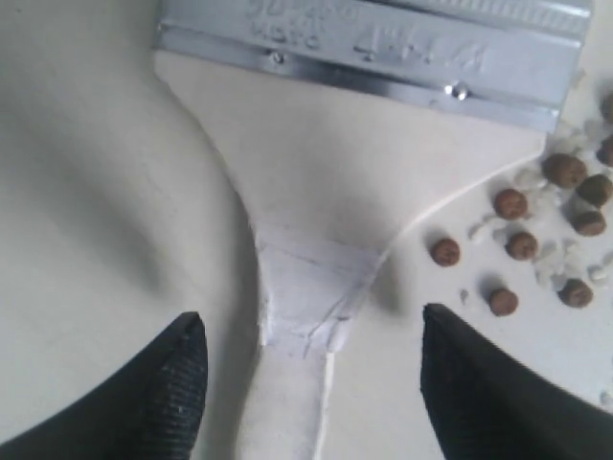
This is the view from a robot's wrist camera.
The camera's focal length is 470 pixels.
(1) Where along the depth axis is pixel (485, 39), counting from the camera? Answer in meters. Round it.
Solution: approx. 0.10 m
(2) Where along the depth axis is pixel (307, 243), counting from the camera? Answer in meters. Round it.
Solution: approx. 0.12 m
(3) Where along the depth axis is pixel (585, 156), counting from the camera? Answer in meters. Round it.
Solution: approx. 0.12 m
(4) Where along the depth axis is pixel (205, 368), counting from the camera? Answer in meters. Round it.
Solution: approx. 0.12 m
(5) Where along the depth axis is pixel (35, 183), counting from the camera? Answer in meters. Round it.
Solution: approx. 0.13 m
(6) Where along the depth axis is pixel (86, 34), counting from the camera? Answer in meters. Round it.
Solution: approx. 0.12 m
